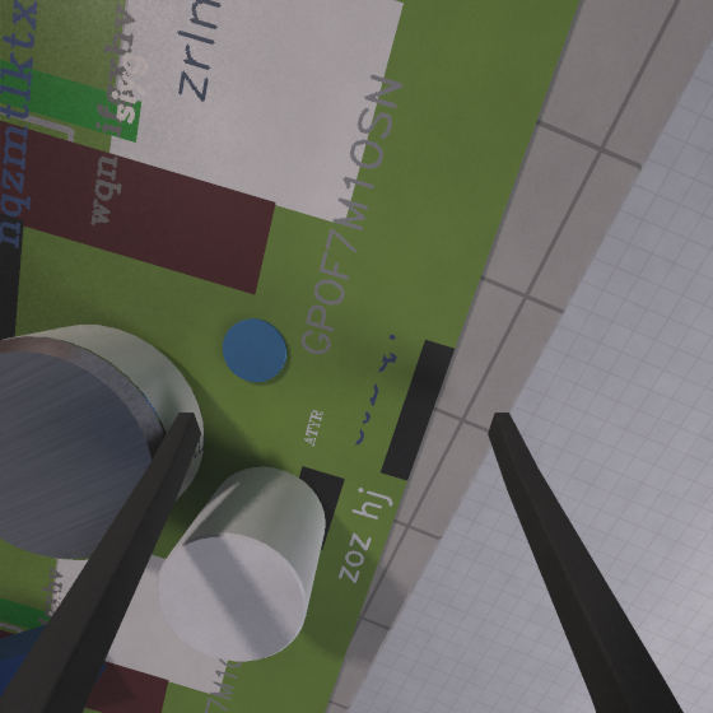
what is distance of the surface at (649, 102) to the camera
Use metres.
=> About 0.132 m from the camera.
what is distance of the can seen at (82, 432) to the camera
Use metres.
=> About 0.133 m from the camera.
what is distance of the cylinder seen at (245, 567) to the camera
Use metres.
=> About 0.130 m from the camera.
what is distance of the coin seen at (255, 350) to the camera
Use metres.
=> About 0.157 m from the camera.
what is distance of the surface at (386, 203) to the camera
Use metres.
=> About 0.144 m from the camera.
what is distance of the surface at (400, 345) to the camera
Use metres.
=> About 0.155 m from the camera.
